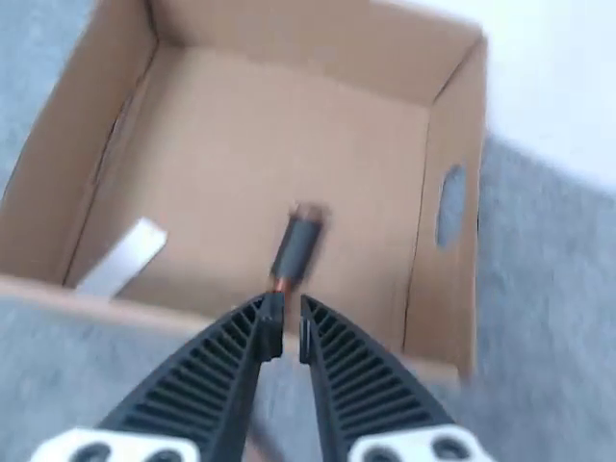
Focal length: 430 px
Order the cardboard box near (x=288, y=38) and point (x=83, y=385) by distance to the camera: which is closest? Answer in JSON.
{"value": "point (x=83, y=385)"}
